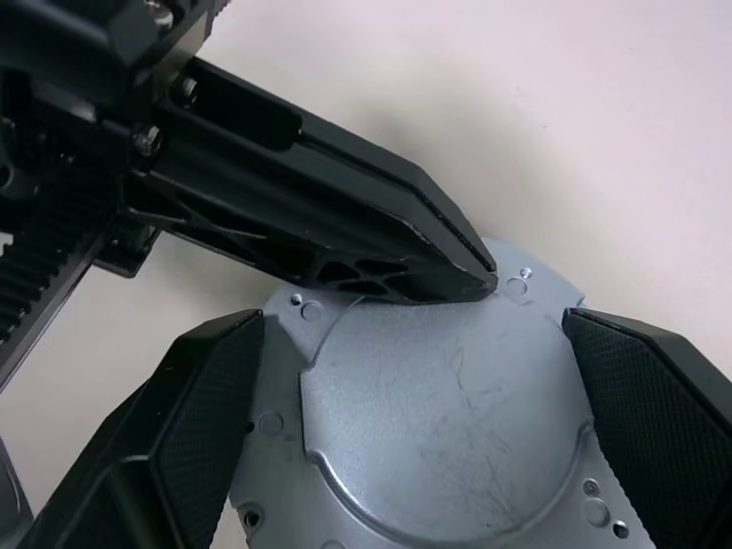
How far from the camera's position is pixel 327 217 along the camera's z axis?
0.078 metres

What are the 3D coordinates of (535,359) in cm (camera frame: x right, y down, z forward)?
(3.8, 1.8, 9.8)

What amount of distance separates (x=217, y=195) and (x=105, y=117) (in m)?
0.019

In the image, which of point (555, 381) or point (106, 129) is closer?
point (106, 129)

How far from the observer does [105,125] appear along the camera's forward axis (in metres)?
0.066

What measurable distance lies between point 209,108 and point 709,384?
0.089 metres

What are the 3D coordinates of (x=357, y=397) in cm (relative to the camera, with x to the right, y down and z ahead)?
(0.0, 2.4, 8.9)

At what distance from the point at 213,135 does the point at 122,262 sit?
0.141 feet

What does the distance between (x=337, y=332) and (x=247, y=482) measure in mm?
33

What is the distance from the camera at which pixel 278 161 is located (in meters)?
0.073

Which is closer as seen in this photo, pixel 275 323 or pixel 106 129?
pixel 106 129

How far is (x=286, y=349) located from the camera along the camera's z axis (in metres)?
0.094

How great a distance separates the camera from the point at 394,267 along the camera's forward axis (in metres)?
0.090

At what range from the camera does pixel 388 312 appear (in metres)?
0.097

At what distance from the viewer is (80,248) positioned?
0.265ft

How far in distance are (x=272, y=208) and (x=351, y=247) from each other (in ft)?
0.050

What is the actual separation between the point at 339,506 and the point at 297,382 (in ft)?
0.079

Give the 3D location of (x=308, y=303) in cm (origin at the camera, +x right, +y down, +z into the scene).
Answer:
(-1.1, 0.6, 9.9)

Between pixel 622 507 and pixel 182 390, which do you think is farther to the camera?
pixel 622 507

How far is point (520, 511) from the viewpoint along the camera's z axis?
81 millimetres

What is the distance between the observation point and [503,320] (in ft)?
0.333
